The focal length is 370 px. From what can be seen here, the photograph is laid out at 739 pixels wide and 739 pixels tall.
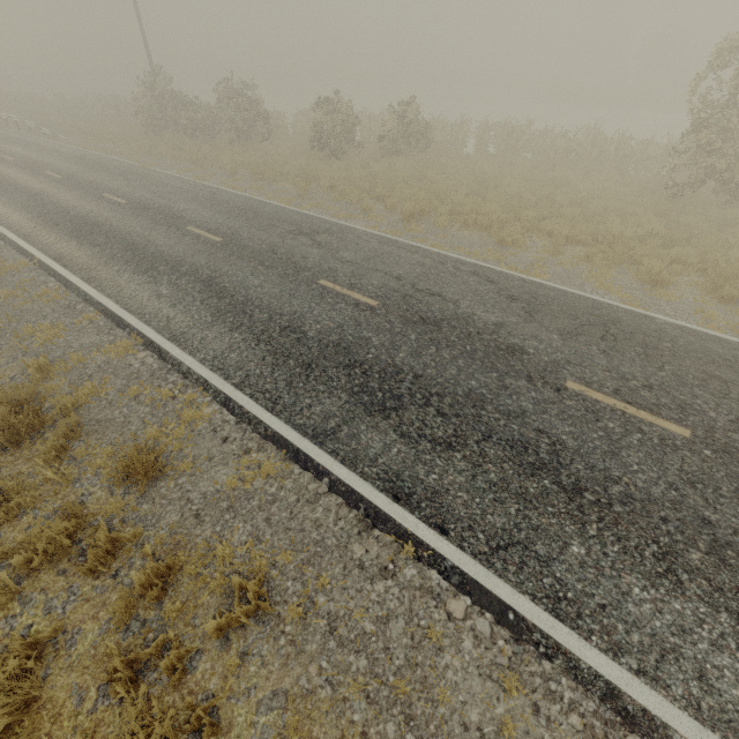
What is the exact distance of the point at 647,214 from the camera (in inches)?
475

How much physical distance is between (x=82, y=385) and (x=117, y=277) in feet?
12.9

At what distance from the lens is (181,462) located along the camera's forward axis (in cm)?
543

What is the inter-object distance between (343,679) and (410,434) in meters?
2.94

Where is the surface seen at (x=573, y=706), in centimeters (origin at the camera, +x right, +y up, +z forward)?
(187, -309, 339)

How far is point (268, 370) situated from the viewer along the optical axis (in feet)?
21.9

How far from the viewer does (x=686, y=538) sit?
431 cm

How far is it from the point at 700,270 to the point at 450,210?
7.67 metres

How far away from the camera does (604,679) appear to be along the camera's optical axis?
3445mm

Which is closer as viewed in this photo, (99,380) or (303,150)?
(99,380)

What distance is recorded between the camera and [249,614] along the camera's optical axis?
12.9 feet

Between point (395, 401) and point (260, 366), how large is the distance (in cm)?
258

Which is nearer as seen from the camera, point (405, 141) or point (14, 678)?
point (14, 678)

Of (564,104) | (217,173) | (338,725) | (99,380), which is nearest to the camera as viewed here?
(338,725)

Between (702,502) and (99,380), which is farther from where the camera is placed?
(99,380)

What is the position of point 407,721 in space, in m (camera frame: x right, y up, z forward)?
(0.34, -3.17, 3.33)

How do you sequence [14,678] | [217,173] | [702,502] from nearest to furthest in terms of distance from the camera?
[14,678] → [702,502] → [217,173]

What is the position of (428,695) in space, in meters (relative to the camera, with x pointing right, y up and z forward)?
(0.56, -3.06, 3.46)

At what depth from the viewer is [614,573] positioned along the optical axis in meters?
4.07

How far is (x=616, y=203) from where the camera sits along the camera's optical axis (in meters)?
13.3

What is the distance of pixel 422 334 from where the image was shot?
7352mm

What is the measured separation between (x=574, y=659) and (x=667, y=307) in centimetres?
829
